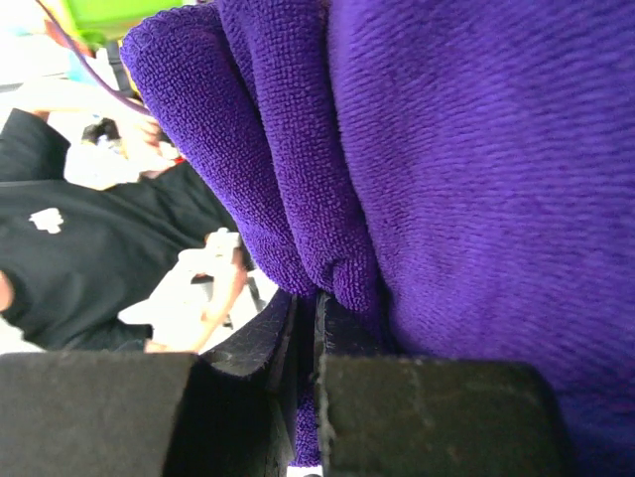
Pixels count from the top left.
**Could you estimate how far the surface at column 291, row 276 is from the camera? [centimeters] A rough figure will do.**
Around 12 cm.

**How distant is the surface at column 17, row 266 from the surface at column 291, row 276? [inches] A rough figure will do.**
Around 43 in.

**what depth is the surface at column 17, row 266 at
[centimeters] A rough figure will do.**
Around 94 cm.

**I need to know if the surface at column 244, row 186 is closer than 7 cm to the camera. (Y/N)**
N.

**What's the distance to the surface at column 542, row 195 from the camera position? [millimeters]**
Around 60 mm.

